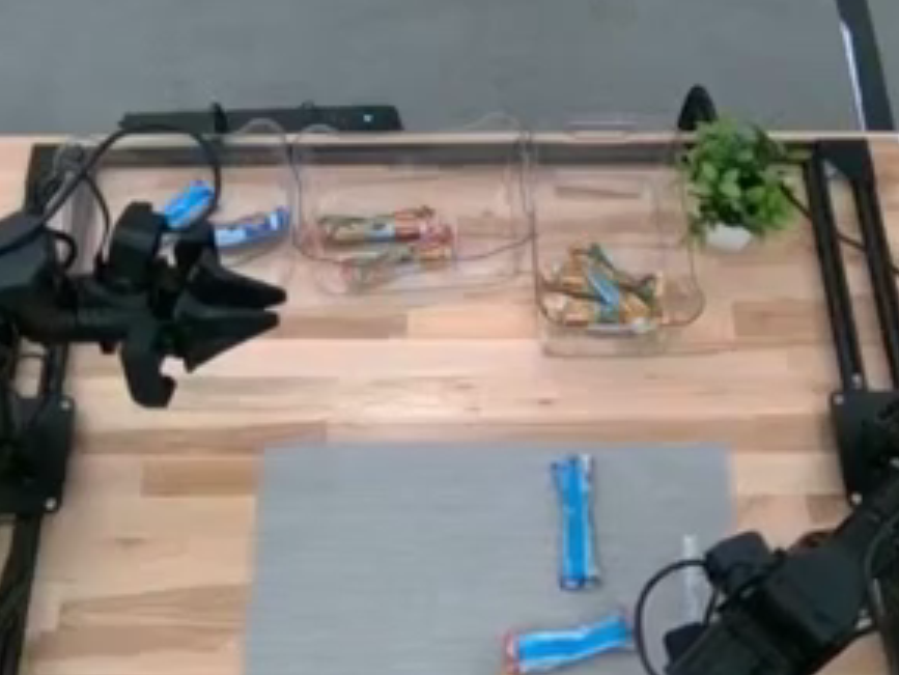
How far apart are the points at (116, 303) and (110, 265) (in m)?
0.035
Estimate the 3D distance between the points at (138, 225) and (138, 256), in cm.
2.3
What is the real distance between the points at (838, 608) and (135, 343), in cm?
53.3
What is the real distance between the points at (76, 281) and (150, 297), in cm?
6.8
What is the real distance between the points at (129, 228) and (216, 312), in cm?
9.0
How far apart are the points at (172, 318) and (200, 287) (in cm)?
7.7
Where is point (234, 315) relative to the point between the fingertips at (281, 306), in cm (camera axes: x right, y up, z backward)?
-3.2, -0.7, 2.6
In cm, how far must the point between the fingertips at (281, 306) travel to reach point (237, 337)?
4.2
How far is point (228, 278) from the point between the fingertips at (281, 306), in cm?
5.2
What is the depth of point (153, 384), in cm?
71.8
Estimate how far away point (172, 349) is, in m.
0.753
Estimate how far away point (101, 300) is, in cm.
76.9
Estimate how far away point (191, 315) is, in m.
0.753
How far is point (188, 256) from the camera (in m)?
0.837
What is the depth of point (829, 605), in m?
0.705
